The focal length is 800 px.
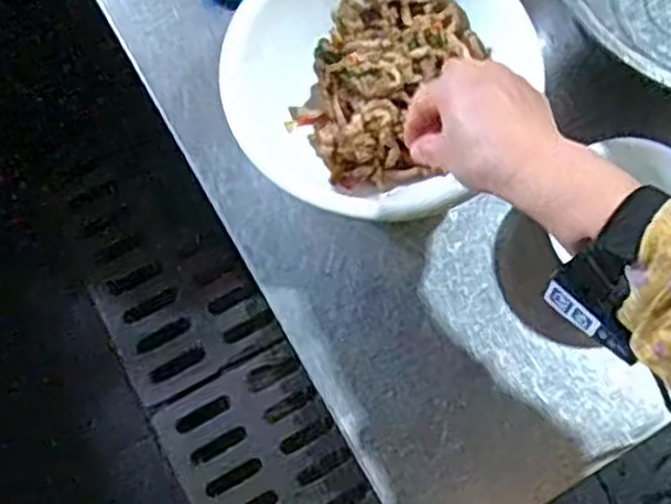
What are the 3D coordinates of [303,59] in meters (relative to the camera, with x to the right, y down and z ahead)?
(-0.024, -0.149, 0.616)

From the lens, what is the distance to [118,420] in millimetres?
1361

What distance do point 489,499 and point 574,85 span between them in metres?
0.334

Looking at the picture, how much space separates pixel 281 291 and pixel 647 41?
0.359 m

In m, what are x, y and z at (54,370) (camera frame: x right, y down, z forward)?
(-0.463, 0.194, 1.361)

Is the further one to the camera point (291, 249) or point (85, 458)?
point (85, 458)

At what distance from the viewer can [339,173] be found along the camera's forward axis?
593 millimetres

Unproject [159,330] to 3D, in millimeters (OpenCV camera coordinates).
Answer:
(-299, 133, 1390)

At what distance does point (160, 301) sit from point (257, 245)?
843 mm

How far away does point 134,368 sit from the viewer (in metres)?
1.371

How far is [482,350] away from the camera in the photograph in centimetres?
56.8

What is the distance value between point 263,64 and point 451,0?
0.150m

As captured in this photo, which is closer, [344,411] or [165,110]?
[344,411]

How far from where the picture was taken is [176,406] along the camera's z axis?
4.474ft

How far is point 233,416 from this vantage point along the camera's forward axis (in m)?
1.369

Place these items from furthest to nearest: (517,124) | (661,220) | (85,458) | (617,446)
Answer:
(85,458) > (617,446) > (517,124) > (661,220)

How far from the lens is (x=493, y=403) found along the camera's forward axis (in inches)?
22.09

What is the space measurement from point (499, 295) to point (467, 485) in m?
0.135

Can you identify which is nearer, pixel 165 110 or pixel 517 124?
pixel 517 124

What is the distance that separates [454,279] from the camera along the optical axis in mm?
583

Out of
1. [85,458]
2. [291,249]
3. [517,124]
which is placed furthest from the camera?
[85,458]

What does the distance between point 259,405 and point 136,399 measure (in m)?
0.204

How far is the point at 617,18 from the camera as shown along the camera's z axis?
2.096 feet
